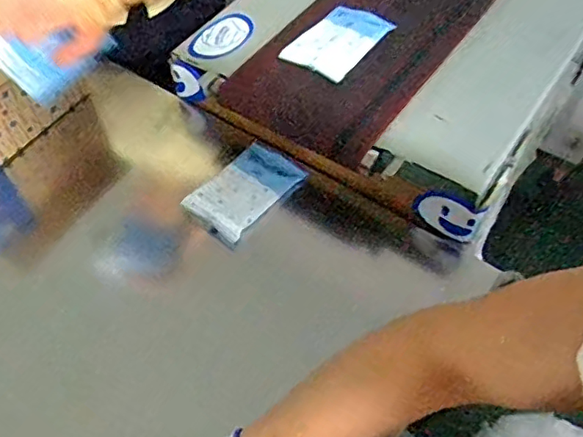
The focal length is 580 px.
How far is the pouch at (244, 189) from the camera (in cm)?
69.6
